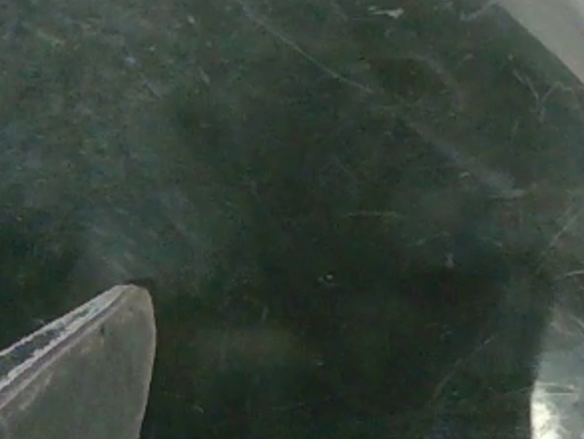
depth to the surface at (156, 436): 158 mm
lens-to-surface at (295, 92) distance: 163 mm
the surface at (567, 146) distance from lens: 169 mm
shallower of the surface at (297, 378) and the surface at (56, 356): The surface at (56, 356)
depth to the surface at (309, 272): 162 mm
